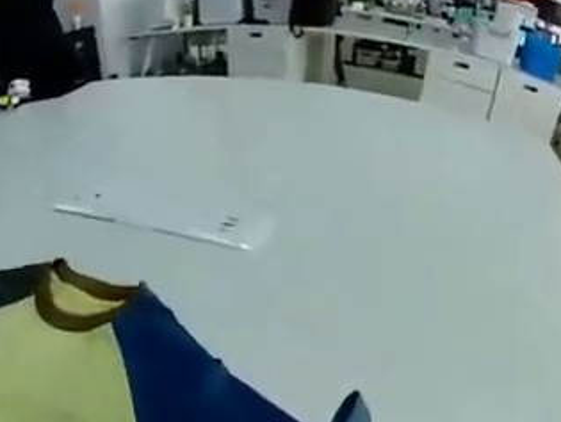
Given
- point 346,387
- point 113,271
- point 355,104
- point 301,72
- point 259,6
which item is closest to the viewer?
point 346,387

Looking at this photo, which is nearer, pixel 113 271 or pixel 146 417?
pixel 146 417

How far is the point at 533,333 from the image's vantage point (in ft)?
0.862

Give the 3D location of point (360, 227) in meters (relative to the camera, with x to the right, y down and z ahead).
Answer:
(0.084, 0.016, 0.391)

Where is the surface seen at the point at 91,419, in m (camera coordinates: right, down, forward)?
(-0.127, 0.128, 0.196)

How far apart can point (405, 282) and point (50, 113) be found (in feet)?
3.031

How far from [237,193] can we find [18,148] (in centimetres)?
55.3

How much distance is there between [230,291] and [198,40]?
3074 mm

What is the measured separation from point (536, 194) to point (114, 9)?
2.838m

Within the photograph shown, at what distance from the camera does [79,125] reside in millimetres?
708

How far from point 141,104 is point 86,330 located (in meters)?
0.619

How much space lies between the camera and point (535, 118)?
1.683 m

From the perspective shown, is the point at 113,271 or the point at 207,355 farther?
the point at 113,271

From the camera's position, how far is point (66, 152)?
0.597 meters

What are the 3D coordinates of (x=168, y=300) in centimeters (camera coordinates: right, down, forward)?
(-9.8, 7.5, 31.1)

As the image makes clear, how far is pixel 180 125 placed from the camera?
640 millimetres

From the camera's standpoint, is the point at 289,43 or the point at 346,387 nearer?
the point at 346,387

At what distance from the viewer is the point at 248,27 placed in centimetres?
207.2

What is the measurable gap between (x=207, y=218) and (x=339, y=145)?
9.95 inches

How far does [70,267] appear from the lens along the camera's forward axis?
349 millimetres

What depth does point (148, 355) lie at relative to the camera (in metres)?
0.247

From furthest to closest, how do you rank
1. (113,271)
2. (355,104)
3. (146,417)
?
(355,104) → (113,271) → (146,417)

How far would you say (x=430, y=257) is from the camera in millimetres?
349
